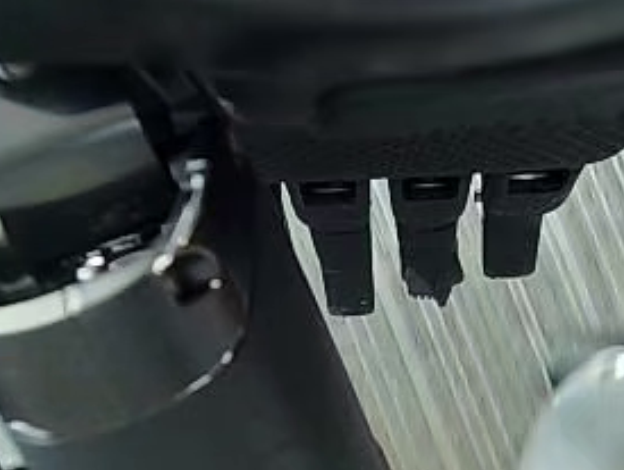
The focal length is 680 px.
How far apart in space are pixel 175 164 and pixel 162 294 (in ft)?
0.039

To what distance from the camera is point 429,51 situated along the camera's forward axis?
0.054 m

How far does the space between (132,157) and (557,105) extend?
3.7 centimetres

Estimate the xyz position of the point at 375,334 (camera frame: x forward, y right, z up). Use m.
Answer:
(0.621, 0.057, -0.091)

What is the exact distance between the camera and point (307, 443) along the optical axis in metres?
0.070

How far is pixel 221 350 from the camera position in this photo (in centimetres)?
6.4

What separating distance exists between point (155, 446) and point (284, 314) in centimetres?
1.8

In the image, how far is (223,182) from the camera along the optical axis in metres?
0.066

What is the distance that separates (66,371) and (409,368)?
567mm

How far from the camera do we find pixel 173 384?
0.204 feet

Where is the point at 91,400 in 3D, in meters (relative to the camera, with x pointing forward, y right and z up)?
(0.062, -0.020, -0.015)

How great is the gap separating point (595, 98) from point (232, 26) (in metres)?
0.032

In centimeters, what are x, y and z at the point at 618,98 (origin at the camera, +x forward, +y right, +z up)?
(6.2, 2.7, 1.2)

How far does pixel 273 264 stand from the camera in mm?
70

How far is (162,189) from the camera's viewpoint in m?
0.063

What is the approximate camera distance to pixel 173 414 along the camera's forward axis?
63 mm

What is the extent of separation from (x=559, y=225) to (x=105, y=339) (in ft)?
1.878

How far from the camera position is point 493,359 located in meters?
0.582
